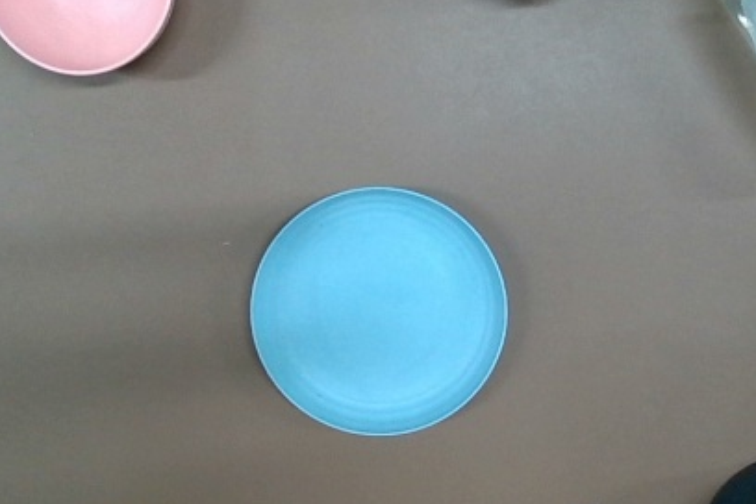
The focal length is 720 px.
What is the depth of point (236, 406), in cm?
60.0
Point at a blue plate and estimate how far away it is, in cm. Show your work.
Pixel: (378, 312)
Endpoints: (251, 312), (508, 312)
Apparent size = 508 - 251 = 257 px
Actual size ~ 20.6 cm
Depth = focal length * actual size / apparent size = 720 * 20.6 / 257 = 57.7 cm
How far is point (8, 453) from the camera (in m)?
0.606
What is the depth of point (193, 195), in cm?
57.1
